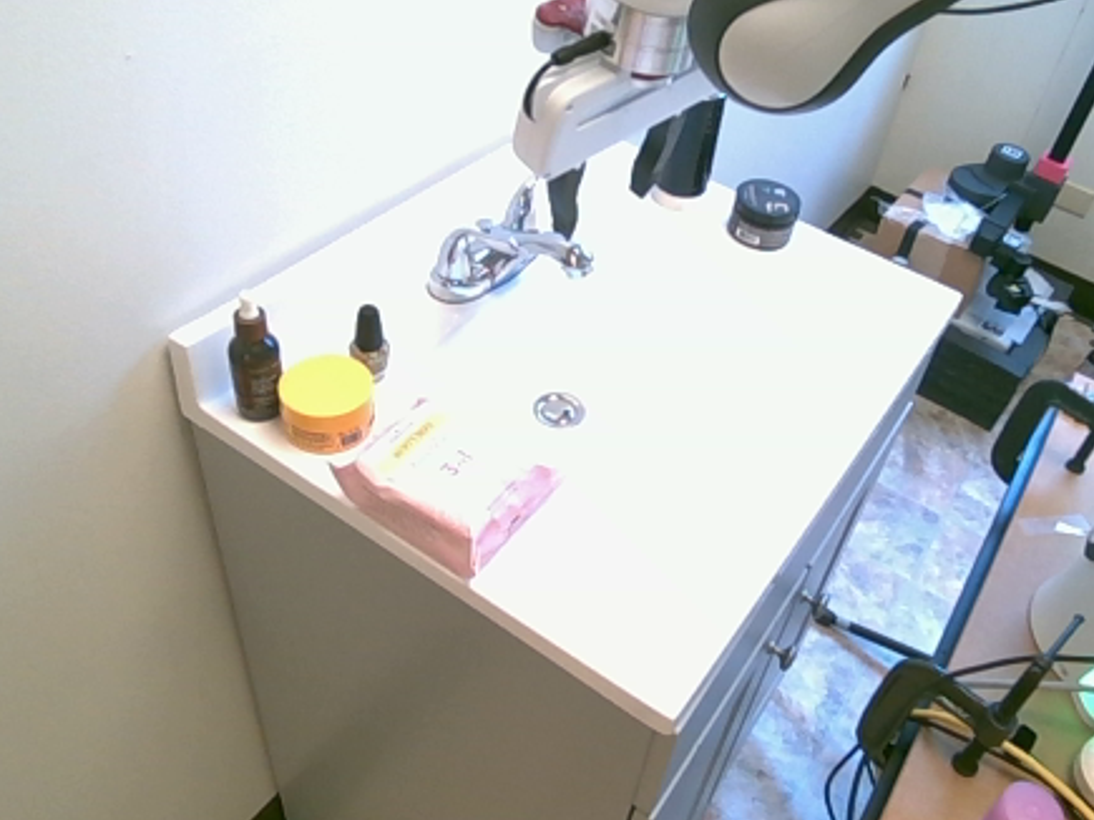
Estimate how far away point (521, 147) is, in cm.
69.2
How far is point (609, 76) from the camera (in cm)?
66.7
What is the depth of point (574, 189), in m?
0.751
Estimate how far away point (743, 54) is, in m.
0.538
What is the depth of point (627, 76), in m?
0.681
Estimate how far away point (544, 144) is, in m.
0.674
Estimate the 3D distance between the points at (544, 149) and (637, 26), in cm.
10.1
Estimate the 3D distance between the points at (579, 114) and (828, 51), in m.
0.198
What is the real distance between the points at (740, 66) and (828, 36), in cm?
4.9
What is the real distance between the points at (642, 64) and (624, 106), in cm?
4.8
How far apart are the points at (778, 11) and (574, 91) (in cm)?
17.3
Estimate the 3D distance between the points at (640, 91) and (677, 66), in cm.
4.7
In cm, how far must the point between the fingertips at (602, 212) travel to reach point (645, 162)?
5.4
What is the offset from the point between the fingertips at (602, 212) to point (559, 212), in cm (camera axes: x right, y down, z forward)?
-3.3, 0.8, -4.7
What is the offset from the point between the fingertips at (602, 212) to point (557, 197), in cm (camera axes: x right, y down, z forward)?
-3.4, -0.1, -6.0
